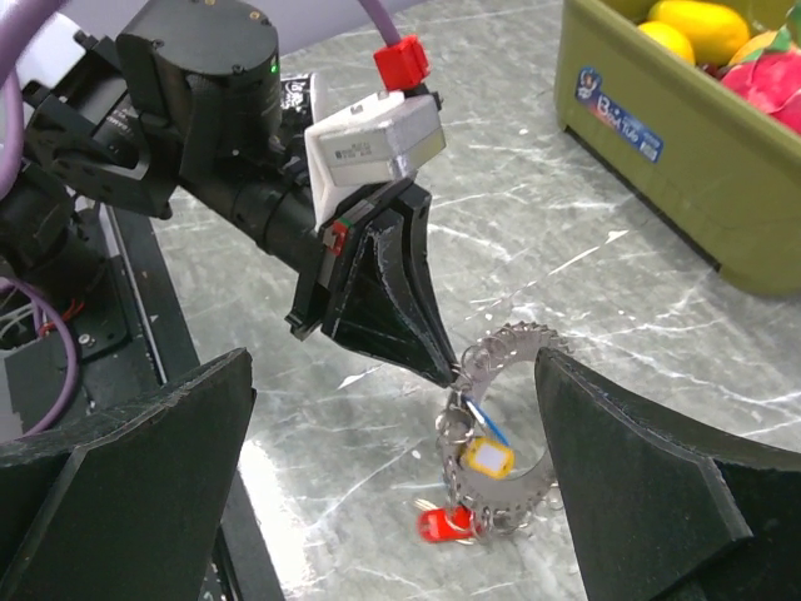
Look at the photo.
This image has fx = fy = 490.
Prompt: Set the gripper width for the red key at (438, 526): how wide is it (centimetres)? Leave out the unit.
Response: 2.2

Prompt: Need depth of the bin at (714, 162) from the camera. Report lengths in centimetres. Leave out the unit.
Response: 39.4

Prompt: dist the bin at (714, 162) to the red key at (438, 526) (centimetres)? Leave out the unit.
Response: 35.8

